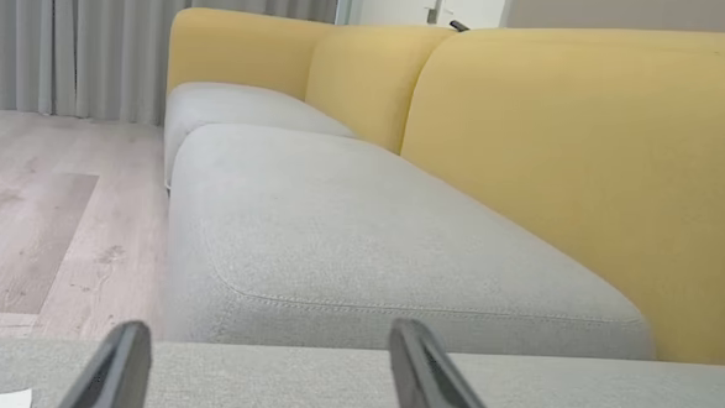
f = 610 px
[INFO] 3D dist the surface at x=719, y=212 to the surface at x=521, y=73: 53.7 centimeters.
[INFO] 3D dist the surface at x=261, y=59 to the surface at x=252, y=184: 203.6 centimeters.
[INFO] 3D dist the surface at x=634, y=385 to the surface at x=213, y=320: 38.3 centimeters.
[INFO] nearer to lens (the surface at x=521, y=73 / the surface at x=213, y=320): The surface at x=213, y=320.
